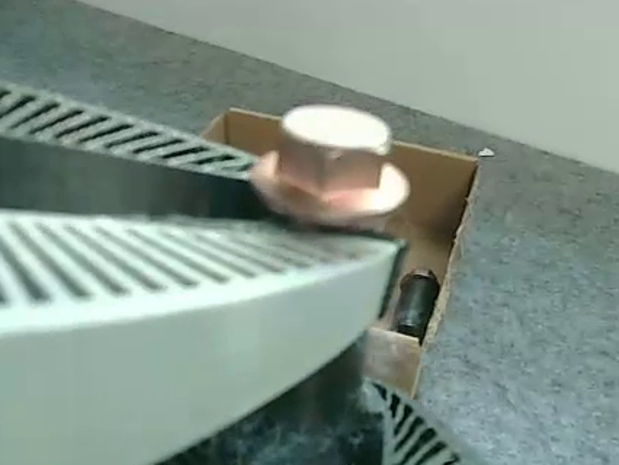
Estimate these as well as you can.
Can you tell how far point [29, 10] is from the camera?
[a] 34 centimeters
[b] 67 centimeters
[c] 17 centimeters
b

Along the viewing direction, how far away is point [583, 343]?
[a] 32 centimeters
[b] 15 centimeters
a

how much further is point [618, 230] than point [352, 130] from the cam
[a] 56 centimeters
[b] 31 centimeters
b

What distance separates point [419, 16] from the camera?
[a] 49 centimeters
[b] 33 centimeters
a

